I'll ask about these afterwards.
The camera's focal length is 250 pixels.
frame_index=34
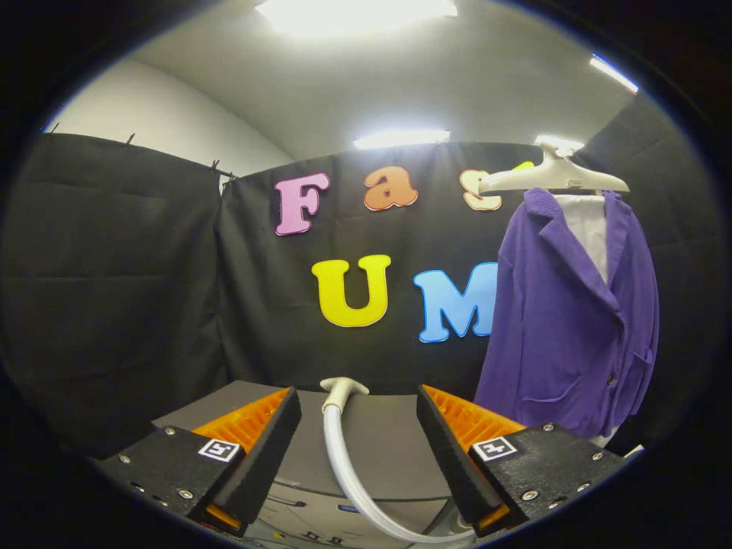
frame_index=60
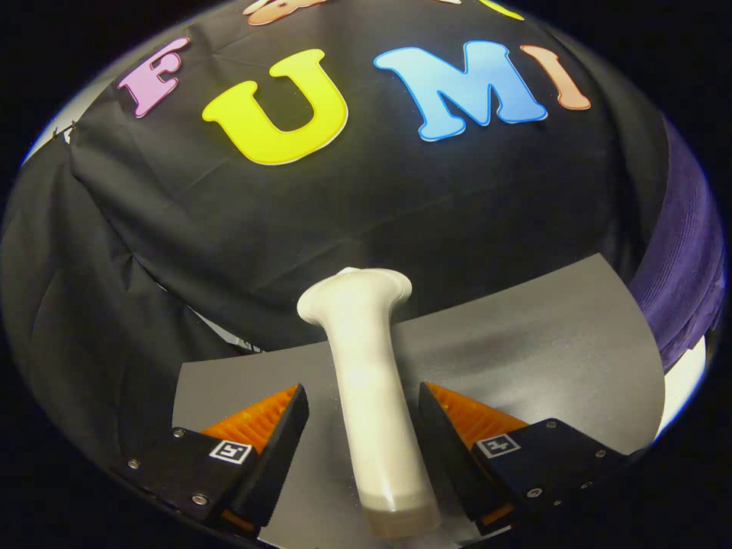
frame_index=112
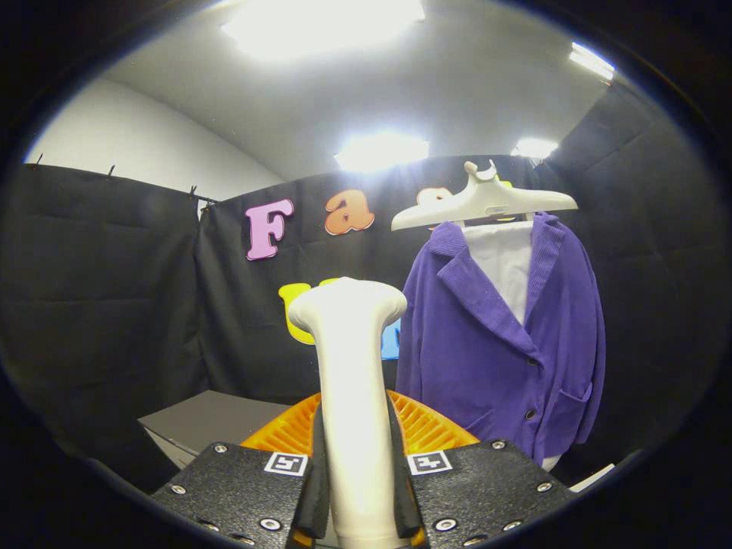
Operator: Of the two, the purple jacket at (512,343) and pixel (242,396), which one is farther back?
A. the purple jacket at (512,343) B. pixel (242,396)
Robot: B
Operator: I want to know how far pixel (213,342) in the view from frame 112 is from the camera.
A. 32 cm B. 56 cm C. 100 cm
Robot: C
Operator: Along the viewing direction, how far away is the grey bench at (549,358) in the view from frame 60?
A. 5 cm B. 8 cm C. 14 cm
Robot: C
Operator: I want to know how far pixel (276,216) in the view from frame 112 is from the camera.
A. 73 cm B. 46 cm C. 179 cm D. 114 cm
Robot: D
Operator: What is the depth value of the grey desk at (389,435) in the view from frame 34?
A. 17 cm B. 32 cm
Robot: B
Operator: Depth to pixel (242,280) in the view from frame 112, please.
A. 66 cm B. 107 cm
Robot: B
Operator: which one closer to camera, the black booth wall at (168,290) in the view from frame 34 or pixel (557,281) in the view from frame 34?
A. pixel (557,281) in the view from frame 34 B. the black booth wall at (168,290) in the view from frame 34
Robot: A
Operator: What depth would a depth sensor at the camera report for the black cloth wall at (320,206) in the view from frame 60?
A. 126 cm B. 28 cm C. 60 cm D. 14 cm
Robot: C
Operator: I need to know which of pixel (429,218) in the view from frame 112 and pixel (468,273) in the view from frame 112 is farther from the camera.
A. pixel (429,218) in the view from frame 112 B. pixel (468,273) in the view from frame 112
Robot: A
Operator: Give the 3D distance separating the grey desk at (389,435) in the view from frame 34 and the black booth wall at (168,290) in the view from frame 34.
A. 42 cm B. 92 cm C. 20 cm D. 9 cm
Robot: B
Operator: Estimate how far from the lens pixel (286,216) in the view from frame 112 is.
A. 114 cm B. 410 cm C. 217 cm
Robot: A
